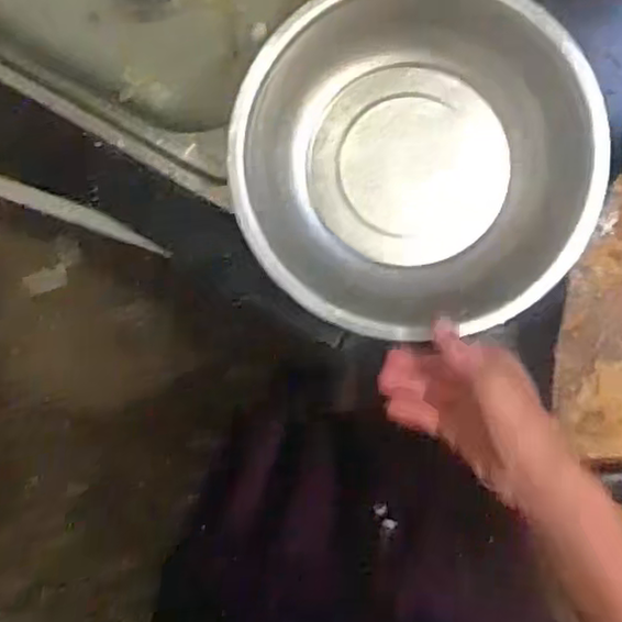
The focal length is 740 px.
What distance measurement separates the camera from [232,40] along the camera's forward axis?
0.817 m

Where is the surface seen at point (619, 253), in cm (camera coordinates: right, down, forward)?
(23.0, -4.4, 55.4)

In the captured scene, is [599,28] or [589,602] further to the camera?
[599,28]

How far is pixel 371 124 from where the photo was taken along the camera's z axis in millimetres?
646

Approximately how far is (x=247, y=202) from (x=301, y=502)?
29.0 centimetres

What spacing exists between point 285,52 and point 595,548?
40.6 cm

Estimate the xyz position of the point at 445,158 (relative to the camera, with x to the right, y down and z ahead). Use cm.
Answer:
(12.0, -13.6, 65.1)

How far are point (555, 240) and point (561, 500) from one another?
20.1 cm

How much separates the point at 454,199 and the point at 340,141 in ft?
0.379

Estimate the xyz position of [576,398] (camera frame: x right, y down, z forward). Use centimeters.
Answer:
(19.6, 6.3, 55.8)

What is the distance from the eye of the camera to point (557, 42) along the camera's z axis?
1.780 ft

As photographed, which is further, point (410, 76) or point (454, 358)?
point (410, 76)

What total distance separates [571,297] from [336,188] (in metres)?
0.225

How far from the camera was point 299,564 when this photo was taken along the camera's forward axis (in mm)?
672

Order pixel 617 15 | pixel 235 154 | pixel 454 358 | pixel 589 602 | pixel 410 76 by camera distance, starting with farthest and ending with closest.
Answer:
pixel 617 15, pixel 410 76, pixel 235 154, pixel 454 358, pixel 589 602

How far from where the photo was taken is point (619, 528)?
45.4cm

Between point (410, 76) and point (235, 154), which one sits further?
point (410, 76)

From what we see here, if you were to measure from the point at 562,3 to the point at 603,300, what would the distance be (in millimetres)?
343

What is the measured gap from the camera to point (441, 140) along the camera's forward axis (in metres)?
0.647

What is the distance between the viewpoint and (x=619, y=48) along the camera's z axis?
724 millimetres

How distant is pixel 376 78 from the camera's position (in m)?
0.632

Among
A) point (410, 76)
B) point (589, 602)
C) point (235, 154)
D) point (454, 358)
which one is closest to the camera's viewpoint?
point (589, 602)

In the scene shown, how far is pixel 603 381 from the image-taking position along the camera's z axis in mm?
558
